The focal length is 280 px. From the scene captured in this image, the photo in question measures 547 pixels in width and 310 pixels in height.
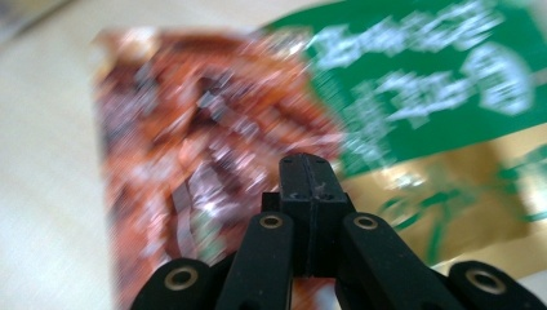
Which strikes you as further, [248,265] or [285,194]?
[285,194]

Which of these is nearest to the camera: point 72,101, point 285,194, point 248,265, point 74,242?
point 248,265

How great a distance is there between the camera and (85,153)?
13.0 centimetres

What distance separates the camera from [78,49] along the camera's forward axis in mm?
150

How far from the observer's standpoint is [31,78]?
14.2 cm

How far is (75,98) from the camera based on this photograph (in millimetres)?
140

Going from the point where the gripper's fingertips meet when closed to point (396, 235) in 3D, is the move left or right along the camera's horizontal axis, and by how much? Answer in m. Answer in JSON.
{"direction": "right", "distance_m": 0.020}

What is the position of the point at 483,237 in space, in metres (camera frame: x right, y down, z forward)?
(0.093, 0.036, 0.122)

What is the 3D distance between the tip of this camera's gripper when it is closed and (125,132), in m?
0.085

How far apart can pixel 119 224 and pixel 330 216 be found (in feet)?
0.305

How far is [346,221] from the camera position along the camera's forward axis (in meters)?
0.072

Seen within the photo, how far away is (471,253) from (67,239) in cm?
17.2

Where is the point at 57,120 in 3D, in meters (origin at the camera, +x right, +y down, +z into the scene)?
(-0.105, -0.017, 0.135)

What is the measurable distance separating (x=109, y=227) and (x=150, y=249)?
0.80 inches

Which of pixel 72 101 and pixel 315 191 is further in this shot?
pixel 72 101

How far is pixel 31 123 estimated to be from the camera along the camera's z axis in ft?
0.439

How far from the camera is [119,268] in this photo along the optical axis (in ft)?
0.370

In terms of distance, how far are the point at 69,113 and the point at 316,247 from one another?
0.135 m

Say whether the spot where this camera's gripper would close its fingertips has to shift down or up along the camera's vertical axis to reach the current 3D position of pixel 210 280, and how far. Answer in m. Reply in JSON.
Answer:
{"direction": "down", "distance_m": 0.018}

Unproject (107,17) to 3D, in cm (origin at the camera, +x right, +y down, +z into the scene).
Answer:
(-9.4, -7.9, 15.8)

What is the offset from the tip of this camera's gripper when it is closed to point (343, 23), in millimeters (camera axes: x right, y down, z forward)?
(29, -79, 38)

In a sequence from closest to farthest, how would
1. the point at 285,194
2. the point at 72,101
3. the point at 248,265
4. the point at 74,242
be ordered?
the point at 248,265
the point at 285,194
the point at 74,242
the point at 72,101

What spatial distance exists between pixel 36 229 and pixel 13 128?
0.173 ft

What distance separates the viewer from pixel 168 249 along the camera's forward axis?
4.56 inches

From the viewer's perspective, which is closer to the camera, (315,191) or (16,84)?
(315,191)

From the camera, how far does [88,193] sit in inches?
4.84
